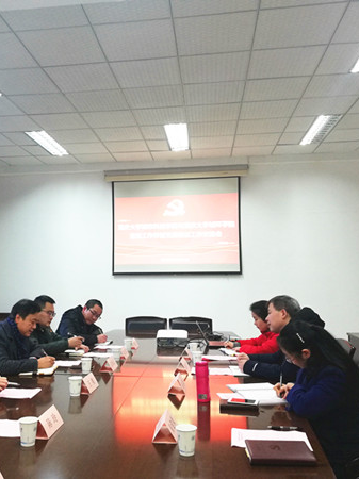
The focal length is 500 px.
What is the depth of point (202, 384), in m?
2.494
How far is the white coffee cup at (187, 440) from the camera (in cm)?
170.8
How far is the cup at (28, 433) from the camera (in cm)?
186.5
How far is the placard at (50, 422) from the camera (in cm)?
204.2
